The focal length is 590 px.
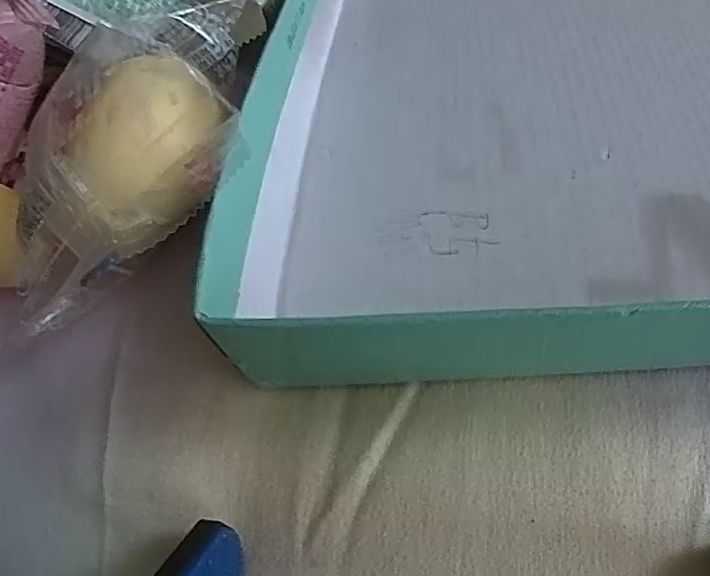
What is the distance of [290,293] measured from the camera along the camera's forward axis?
0.448 feet

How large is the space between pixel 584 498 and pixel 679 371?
0.035 metres

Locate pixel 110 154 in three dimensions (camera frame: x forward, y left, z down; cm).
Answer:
(12.3, 5.6, -3.1)

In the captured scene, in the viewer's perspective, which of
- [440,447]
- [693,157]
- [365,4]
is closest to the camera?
[440,447]

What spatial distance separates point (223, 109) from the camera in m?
0.133

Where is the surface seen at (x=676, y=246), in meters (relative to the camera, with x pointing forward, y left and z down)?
(0.121, -0.073, -0.011)

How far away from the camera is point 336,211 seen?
0.484 feet

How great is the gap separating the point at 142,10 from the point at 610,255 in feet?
0.596

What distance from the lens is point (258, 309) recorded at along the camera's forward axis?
12.6 centimetres

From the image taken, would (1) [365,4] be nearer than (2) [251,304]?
No

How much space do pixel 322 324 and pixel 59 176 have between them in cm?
7.5

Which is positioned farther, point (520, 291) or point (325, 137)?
point (325, 137)

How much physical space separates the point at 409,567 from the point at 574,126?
0.389ft

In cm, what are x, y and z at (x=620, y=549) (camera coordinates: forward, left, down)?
(9.0, -4.7, 4.7)

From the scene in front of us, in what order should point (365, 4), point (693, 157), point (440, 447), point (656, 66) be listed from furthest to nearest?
point (365, 4)
point (656, 66)
point (693, 157)
point (440, 447)

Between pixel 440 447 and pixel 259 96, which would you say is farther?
pixel 259 96

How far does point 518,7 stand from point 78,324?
173 mm

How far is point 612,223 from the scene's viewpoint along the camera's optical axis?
128 mm

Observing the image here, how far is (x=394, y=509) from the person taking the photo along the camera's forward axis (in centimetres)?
10.5

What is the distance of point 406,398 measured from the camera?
0.384 ft

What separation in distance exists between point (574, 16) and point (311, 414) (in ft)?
0.517

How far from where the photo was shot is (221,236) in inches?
4.57

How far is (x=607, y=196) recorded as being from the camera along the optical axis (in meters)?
0.133
